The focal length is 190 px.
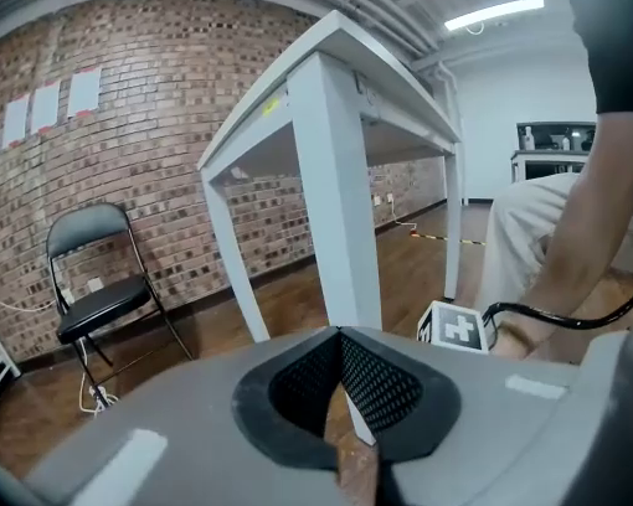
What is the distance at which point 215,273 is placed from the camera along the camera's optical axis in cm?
116.1

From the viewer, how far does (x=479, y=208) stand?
2.188 metres

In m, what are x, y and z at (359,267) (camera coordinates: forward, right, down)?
(0.194, 0.045, 0.015)

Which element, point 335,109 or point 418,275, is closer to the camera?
point 335,109

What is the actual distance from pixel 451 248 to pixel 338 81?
838 mm

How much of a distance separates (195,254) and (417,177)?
107.57 inches

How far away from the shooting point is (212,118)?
940mm

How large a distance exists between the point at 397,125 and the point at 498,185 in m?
3.442

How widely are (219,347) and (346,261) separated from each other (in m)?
0.922

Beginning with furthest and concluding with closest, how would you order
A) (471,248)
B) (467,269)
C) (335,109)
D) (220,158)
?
1. (471,248)
2. (467,269)
3. (220,158)
4. (335,109)

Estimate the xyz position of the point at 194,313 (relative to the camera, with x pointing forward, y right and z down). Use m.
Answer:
(1.114, -0.794, 0.400)

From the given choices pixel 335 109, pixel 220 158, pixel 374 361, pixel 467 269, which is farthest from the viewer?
pixel 467 269

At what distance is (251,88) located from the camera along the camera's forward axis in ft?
0.632

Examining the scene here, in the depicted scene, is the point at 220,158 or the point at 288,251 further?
the point at 288,251

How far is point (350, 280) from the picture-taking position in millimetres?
190

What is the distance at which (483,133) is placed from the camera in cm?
196.9

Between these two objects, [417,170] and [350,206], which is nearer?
[350,206]

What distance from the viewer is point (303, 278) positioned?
136.6 cm

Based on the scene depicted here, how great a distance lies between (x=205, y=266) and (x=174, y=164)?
2.095 feet

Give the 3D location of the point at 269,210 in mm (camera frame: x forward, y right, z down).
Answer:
(1291, -330, -298)

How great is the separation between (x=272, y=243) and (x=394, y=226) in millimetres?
1504

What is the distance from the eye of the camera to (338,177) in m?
0.157

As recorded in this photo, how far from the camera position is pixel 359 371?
0.088 meters
